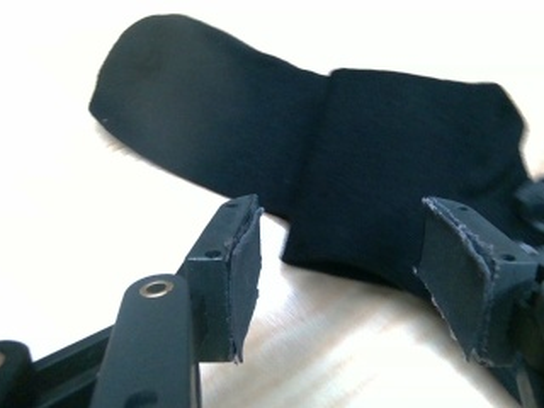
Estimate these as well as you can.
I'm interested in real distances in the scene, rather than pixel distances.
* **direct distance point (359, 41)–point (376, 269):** 0.15 m
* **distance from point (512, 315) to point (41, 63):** 0.20 m
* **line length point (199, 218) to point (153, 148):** 0.04 m
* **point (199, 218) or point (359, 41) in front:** point (199, 218)
